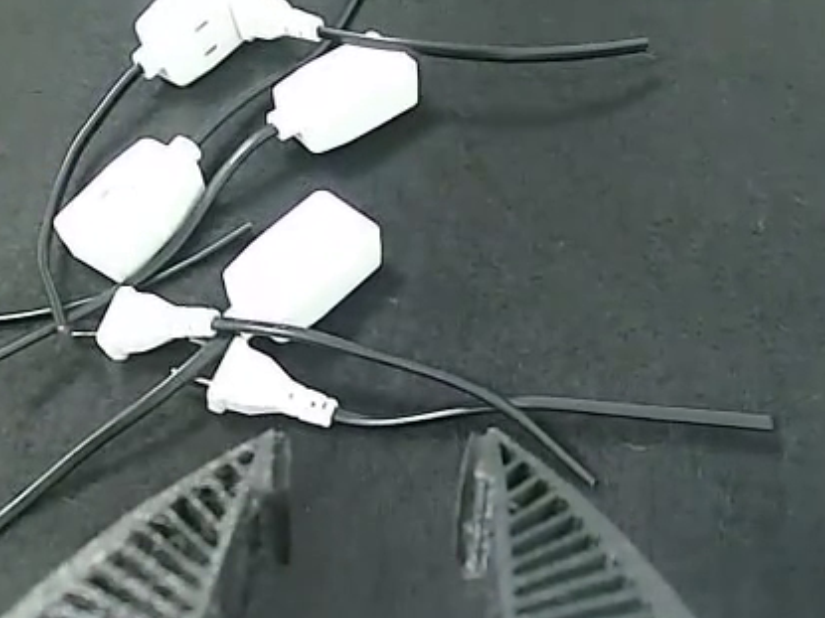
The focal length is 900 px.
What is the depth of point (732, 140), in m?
0.313
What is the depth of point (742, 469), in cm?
25.6
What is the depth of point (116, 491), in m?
0.274
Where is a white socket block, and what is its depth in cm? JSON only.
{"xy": [124, 215], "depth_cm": 31.0}
